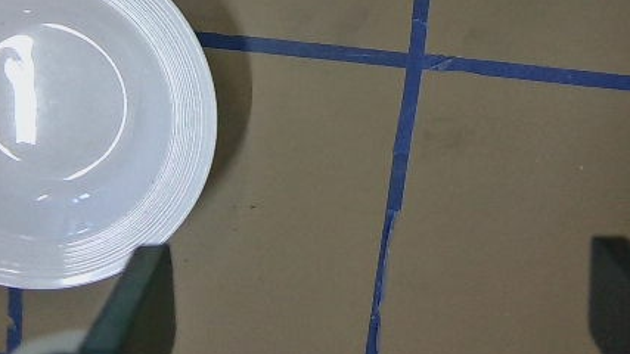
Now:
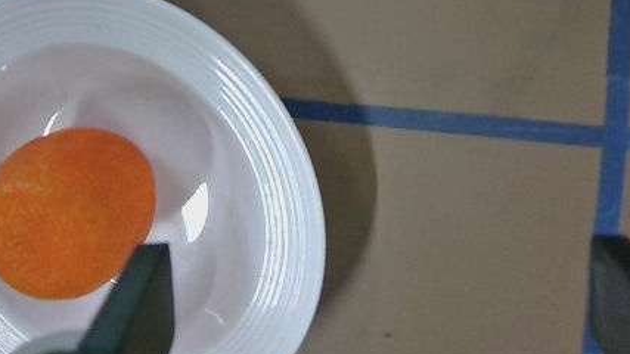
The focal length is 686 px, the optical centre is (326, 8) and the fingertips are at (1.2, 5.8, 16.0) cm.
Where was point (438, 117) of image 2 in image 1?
[299, 46]
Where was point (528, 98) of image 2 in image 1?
[361, 33]
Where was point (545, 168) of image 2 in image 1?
[369, 82]
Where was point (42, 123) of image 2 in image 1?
out of view
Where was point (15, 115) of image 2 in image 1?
out of view
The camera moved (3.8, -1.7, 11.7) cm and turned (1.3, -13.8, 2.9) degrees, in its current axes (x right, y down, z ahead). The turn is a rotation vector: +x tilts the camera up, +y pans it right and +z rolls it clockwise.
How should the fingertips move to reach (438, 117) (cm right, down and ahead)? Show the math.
Same point in image 1: (299, 46)
Lens distortion: small
Corrected for the turn = (299, 46) rotated by (-1.3, 13.8, -2.9) degrees = (469, 60)
Disparity in y = 60 - 117 = -57 px
Pixels from centre = 60 - 8 = 52 px
Depth = (focal length * move down - pixels from centre * move ahead) / disparity = (686 * (-1.7) - 52 * 11.7) / (-57) = (-1166.2 - 608.4) / (-57) = -1774.6 / (-57) = 31.1 cm
Right of the camera = (x - centre x) * depth / focal length = (438 - 326) * 31.1 / 686 = 5.1 cm
Down from the camera = (y - centre y) * depth / focal length = (117 - 8) * 31.1 / 686 = 4.9 cm
From the fingertips = (right, down, depth) - fingertips = (5.1, 4.9, 31.1) - (1.2, 5.8, 16.0) = (3.9, -0.9, 15.1) cm
Between the fingers? no
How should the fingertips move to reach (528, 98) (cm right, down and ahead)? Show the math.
Same point in image 1: (361, 33)
Lens distortion: small
Corrected for the turn = (361, 33) rotated by (-1.3, 13.8, -2.9) degrees = (534, 44)
Disparity in y = 44 - 98 = -54 px
Pixels from centre = 44 - 8 = 36 px
Depth = (focal length * move down - pixels from centre * move ahead) / disparity = (686 * (-1.7) - 36 * 11.7) / (-54) = (-1166.2 - 421.2) / (-54) = -1587.4 / (-54) = 29.4 cm
Right of the camera = (x - centre x) * depth / focal length = (528 - 326) * 29.4 / 686 = 8.7 cm
Down from the camera = (y - centre y) * depth / focal length = (98 - 8) * 29.4 / 686 = 3.9 cm
From the fingertips = (right, down, depth) - fingertips = (8.7, 3.9, 29.4) - (1.2, 5.8, 16.0) = (7.5, -1.9, 13.4) cm
Between the fingers? no
